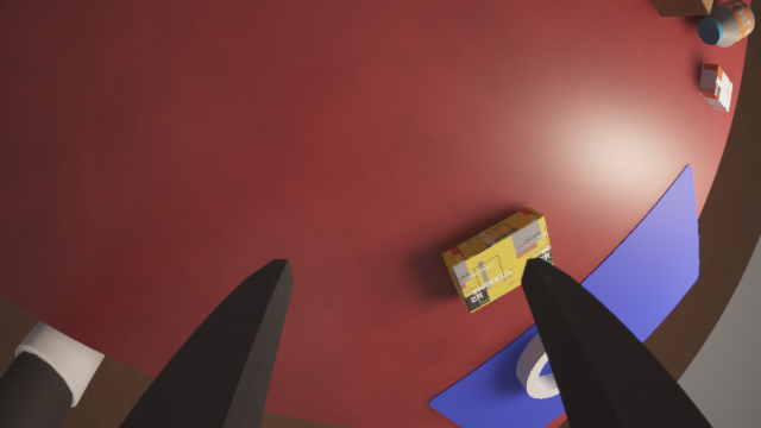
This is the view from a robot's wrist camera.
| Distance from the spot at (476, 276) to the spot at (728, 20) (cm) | 39.7 |
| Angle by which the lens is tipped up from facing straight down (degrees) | 22 |
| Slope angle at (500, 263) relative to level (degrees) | 0 |
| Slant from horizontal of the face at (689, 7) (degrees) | 90 |
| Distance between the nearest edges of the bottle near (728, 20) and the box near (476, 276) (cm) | 29.6 |
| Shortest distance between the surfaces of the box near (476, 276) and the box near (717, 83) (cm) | 28.1 |
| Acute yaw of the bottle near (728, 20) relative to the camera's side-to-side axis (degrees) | 26 |
